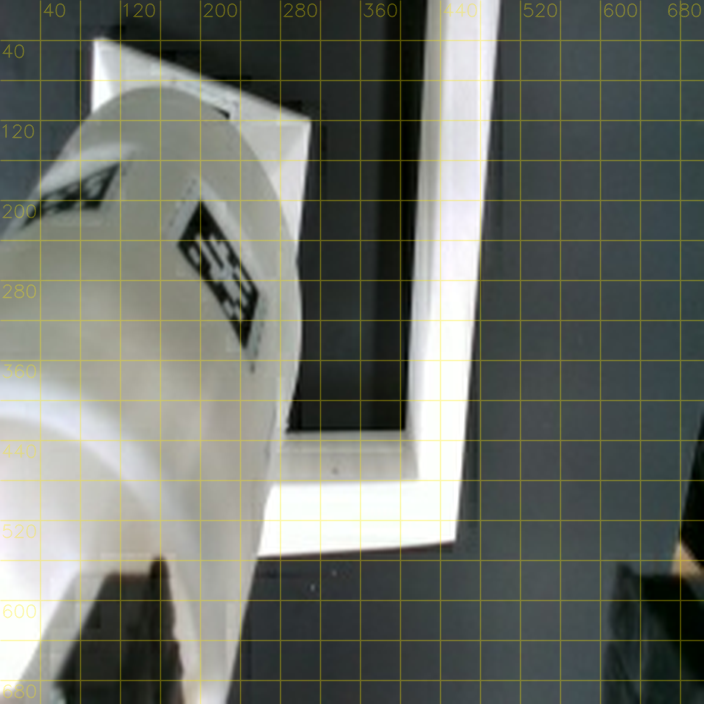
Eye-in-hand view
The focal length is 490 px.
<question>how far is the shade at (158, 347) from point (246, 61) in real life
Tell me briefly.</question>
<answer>They're about 5.4 inches apart.</answer>
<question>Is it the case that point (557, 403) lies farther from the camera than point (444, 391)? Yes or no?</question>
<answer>yes</answer>
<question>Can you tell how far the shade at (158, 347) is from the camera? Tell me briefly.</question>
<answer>Approximately 3.7 inches.</answer>
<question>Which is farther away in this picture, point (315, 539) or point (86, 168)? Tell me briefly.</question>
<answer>That would be point (315, 539).</answer>
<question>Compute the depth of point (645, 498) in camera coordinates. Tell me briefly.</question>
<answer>It's roughly 11.2 inches from the lens.</answer>
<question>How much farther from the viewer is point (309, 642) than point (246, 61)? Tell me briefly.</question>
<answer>Point (309, 642) is 2.5 inches farther back.</answer>
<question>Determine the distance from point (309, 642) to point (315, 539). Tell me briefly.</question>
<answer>About 2.4 inches.</answer>
